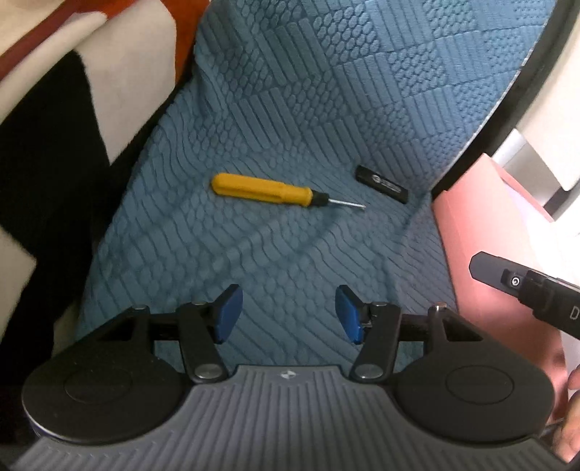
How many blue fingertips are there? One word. Two
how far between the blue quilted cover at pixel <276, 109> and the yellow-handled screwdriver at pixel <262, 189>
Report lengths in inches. 4.0 in
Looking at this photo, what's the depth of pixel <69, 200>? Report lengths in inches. 4.7 in
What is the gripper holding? The gripper isn't holding anything.
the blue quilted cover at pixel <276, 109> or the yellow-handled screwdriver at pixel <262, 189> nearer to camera The yellow-handled screwdriver
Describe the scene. A textured blue fabric is spread out with a few things lying on it, including a yellow-handled tool and a small dark object. A patterned fabric in black, cream and rust is on the left, and something pink is on the right. The black gripper reaches in from the bottom edge.
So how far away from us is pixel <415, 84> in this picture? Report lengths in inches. 9.7 in
